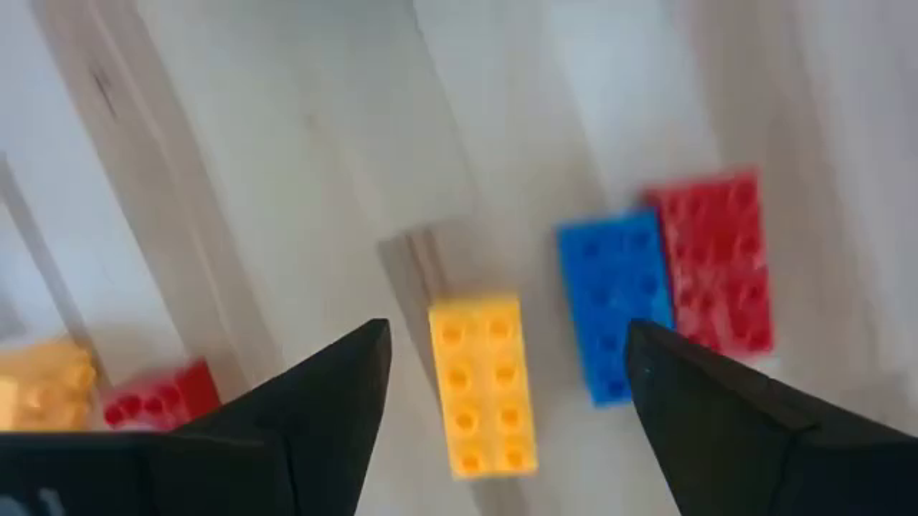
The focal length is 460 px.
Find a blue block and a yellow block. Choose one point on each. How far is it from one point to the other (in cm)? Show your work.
Blue block: at (610, 250), depth ≈ 15.3 cm
Yellow block: at (476, 328), depth ≈ 15.9 cm
Difference in the image plane ≈ 5.2 cm
Depth difference = 15.9 − 15.3 = 0.6 cm
Straight-line distance = √(difference in the image plane² + depth difference²) = √(5.2² + 0.6²) = 5.2 cm
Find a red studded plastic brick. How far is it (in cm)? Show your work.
Pixel: (709, 207)
Opposite edges: (670, 277), (764, 257)
Size in pixels = √((764 − 670)² + (277 − 257)²) = 96 px
Real size ≈ 3.1 cm
Distance from the camera = focal length × real size ÷ size in pixels = 460 × 3.1 ÷ 96 = 14.9 cm
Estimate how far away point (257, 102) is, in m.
0.168
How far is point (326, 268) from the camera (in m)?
0.177
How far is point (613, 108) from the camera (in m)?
0.163
